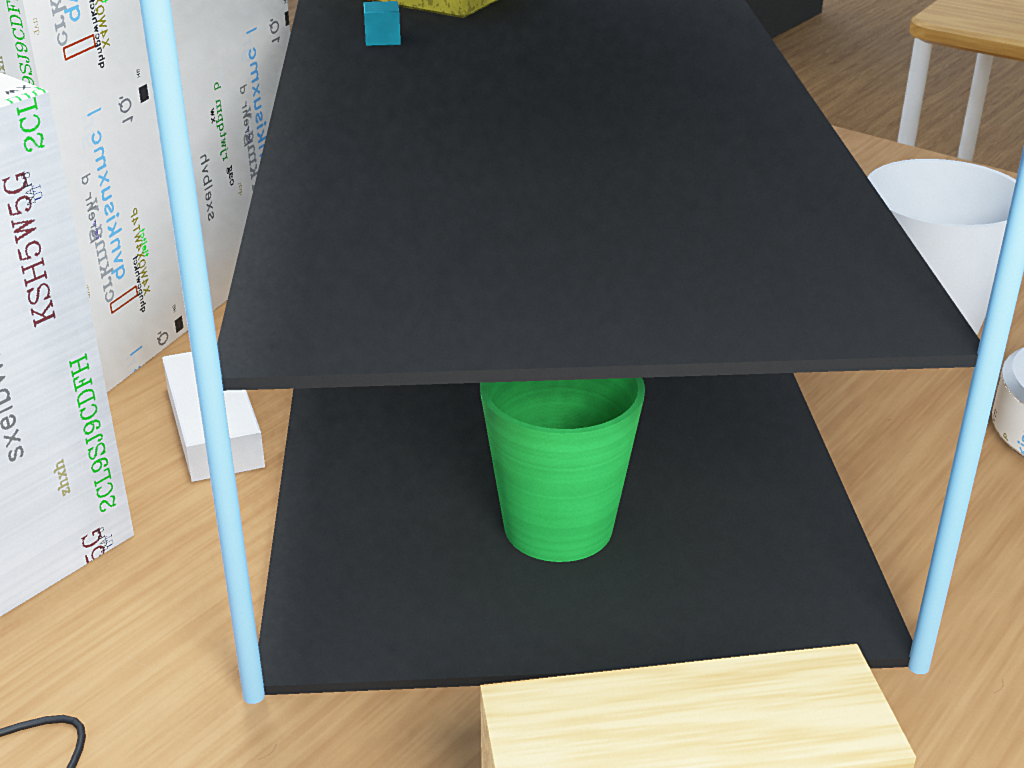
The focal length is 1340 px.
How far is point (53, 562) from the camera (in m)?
0.580
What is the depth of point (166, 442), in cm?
67.6
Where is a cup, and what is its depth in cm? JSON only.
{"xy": [561, 466], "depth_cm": 55.3}
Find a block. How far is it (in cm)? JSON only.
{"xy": [382, 23], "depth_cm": 72.8}
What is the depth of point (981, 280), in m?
0.727
